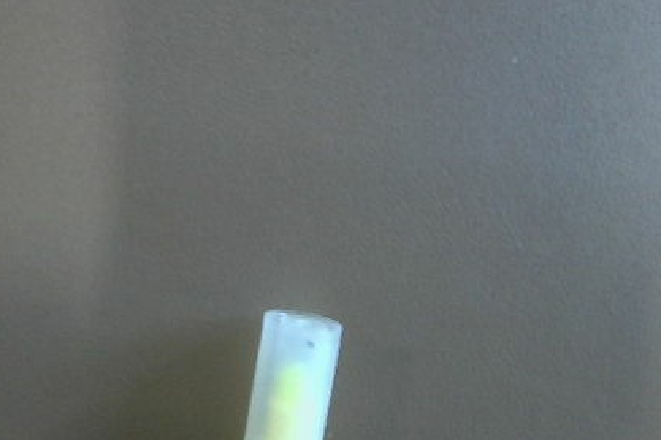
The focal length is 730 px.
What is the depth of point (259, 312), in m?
0.152
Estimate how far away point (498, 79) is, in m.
0.153
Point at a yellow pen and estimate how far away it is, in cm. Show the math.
Pixel: (297, 353)
Edge pixels: (247, 424), (322, 436)
Size in the image = sqrt((322 - 247)**2 + (436 - 424)**2) = 76 px
Real size ~ 1.5 cm
Distance = focal length * real size / size in the image = 730 * 1.5 / 76 = 14.4 cm
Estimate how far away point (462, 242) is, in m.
0.154
